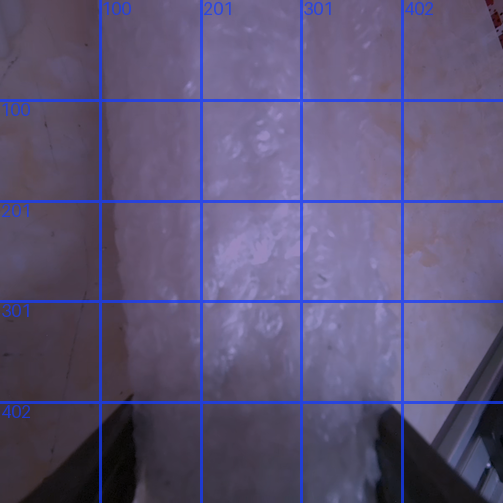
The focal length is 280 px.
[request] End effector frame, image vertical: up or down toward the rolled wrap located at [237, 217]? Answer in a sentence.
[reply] Shift up, then it points at the rolled wrap located at [237, 217].
